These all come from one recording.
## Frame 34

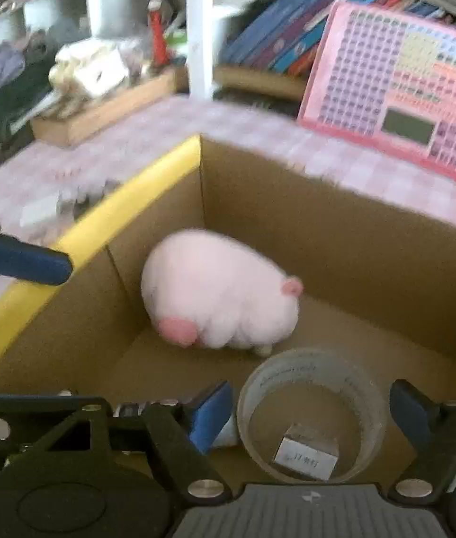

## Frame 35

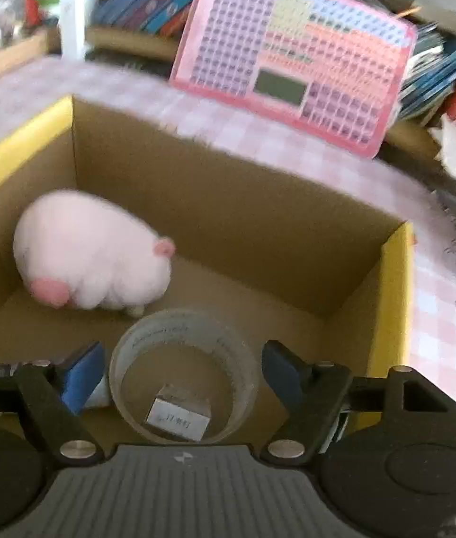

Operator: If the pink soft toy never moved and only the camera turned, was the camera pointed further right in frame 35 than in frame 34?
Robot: yes
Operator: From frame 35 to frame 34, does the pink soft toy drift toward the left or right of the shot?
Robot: right
